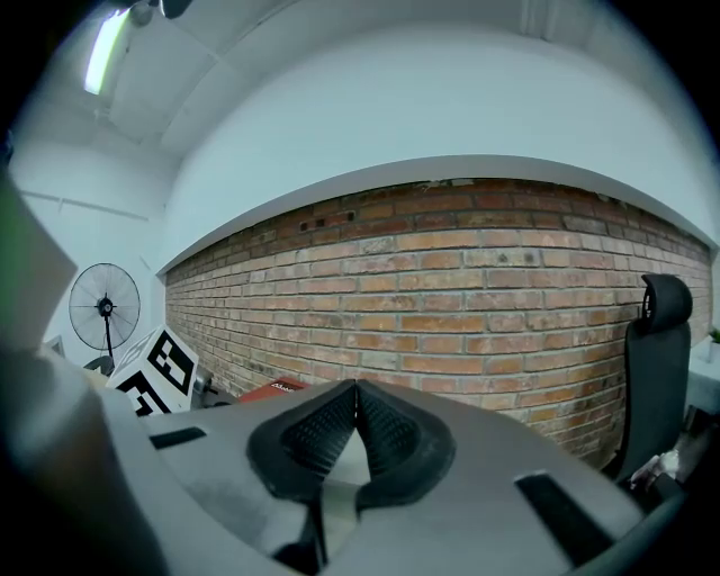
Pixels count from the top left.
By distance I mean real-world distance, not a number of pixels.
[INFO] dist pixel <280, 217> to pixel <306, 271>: 290 mm.
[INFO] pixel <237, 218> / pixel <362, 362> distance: 721 mm.
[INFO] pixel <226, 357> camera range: 770 mm.
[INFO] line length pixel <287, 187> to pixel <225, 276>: 648 mm.
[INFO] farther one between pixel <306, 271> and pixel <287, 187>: Pixel <306, 271>.
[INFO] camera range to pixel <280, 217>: 646 mm.
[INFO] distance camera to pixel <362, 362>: 502 mm.
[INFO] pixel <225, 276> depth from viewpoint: 784 mm.
